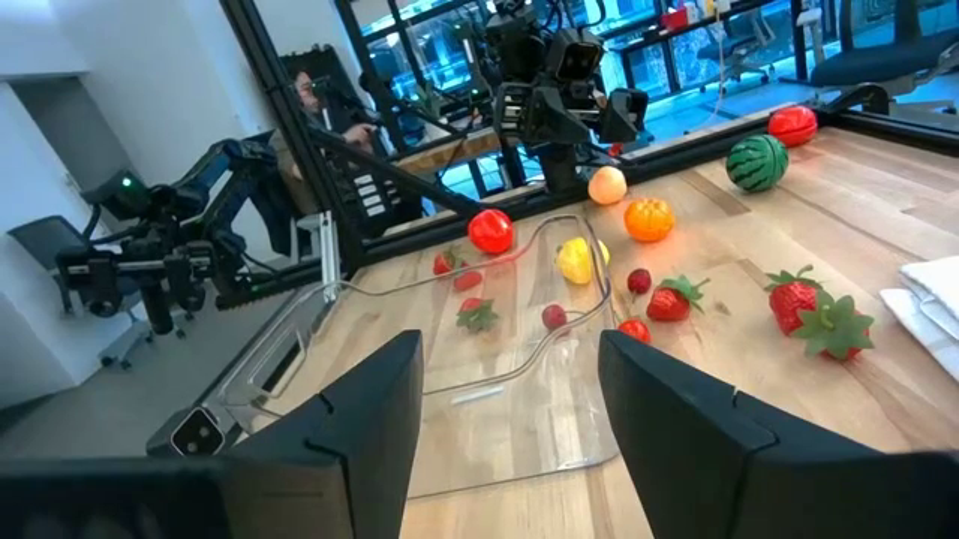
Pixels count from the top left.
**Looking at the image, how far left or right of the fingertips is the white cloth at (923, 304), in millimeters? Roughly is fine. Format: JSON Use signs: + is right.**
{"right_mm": 262}

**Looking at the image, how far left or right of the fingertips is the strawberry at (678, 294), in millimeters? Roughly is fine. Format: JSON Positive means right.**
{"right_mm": 151}

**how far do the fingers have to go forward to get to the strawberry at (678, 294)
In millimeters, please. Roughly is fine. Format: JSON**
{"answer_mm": 261}

